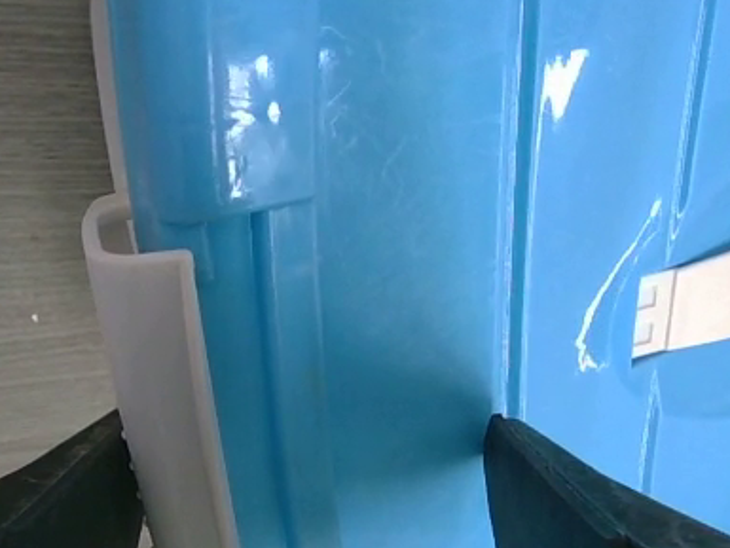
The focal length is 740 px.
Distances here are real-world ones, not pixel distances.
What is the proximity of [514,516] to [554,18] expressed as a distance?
3.50 inches

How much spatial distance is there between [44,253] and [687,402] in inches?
9.20

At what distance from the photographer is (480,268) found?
0.144 meters

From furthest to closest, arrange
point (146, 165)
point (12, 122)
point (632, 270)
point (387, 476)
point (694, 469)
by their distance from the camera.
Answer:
point (12, 122) → point (694, 469) → point (632, 270) → point (387, 476) → point (146, 165)

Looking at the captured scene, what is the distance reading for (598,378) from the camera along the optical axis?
6.65 inches

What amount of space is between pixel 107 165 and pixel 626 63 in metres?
0.205

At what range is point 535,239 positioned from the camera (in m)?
0.150

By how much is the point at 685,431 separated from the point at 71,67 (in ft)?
0.779

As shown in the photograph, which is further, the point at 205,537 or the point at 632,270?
the point at 632,270

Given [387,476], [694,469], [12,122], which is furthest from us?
[12,122]

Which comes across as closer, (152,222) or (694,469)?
(152,222)

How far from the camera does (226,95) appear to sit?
10.5 centimetres

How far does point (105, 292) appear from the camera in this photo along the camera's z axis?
11.1 cm

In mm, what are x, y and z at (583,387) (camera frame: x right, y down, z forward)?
(49, 26, 167)

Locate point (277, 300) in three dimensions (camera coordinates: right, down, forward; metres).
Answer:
(-0.014, 0.004, 0.116)

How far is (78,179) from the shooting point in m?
0.286

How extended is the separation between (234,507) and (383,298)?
4.4cm

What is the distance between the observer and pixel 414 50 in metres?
0.126

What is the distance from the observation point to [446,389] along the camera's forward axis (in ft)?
0.477

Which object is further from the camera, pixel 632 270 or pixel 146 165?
pixel 632 270

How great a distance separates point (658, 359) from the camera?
7.00 inches

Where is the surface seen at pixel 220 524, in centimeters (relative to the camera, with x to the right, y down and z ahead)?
(-2.4, 4.2, 11.9)

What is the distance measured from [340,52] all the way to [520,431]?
71mm
